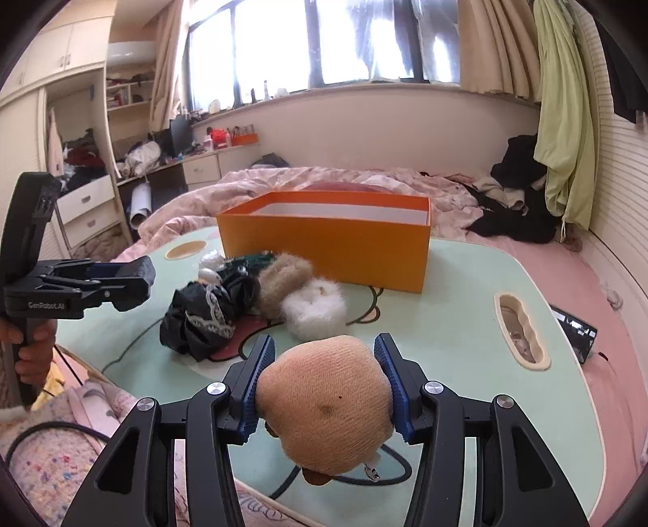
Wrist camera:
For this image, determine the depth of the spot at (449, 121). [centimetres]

109.5

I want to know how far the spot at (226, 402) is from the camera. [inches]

2.7

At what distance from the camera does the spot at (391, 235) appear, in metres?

0.207

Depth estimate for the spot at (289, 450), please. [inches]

2.8

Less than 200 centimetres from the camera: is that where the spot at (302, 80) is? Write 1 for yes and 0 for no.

1

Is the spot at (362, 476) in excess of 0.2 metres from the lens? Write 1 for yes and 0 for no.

0

